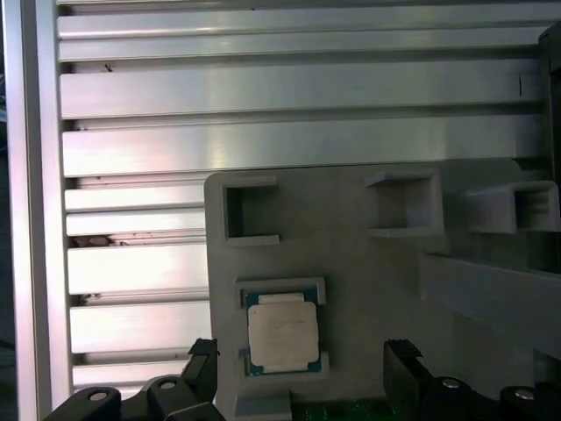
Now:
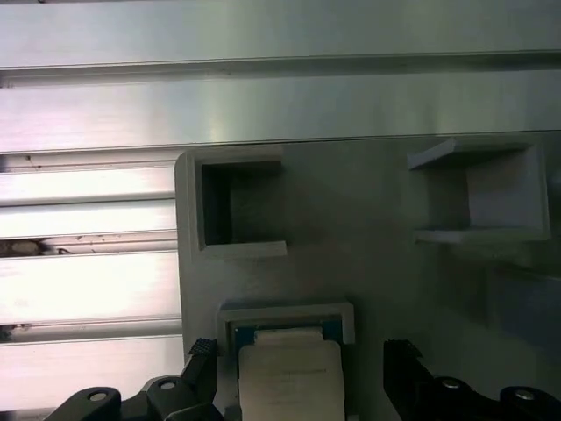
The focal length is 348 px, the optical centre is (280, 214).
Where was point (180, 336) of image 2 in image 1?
[207, 302]
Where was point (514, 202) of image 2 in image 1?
[426, 210]
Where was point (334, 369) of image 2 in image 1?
[312, 320]
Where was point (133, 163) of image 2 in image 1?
[174, 182]
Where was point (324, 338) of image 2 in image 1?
[305, 300]
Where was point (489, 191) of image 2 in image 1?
[415, 202]
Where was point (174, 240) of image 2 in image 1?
[204, 236]
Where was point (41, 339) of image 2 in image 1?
[110, 304]
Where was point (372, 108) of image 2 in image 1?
[339, 143]
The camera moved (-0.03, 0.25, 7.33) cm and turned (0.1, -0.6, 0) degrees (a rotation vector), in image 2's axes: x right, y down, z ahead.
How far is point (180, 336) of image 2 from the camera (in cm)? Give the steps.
Same point in image 1: (207, 302)
Lens distortion: small
Corrected for the turn = (207, 302) rotated by (-0.1, 0.6, 0) degrees = (211, 302)
Parallax in y = 302 - 336 = -34 px
Pixels from centre = 302 - 214 = 88 px
Depth = (focal length * move down - pixels from centre * move ahead) / parallax = (348 * 0.25 - 88 * 7.33) / (-34) = (87 - 645.04) / (-34) = -558.04 / (-34) = 16.4 cm
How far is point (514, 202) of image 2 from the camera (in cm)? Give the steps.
Same point in image 1: (426, 210)
Lens distortion: small
Corrected for the turn = (426, 210) rotated by (-0.1, 0.6, 0) degrees = (430, 211)
Parallax in x = 430 - 514 = -84 px
Pixels from centre = 430 - 280 = 150 px
Depth = (focal length * move right - pixels from centre * move ahead) / parallax = (348 * (-0.03) - 150 * 7.33) / (-84) = (-10.44 - 1099.5) / (-84) = -1109.94 / (-84) = 13.2 cm
